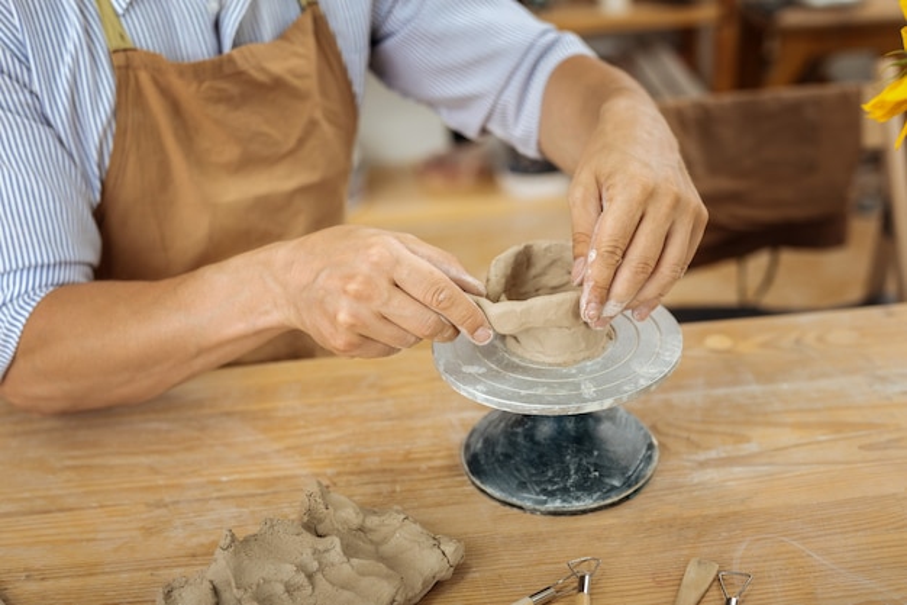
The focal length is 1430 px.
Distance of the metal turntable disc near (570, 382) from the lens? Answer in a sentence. Looking through the camera, the metal turntable disc near (570, 382) is about 40.6 inches away.
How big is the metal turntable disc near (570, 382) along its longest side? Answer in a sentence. The length of the metal turntable disc near (570, 382) is about 6.7 inches.
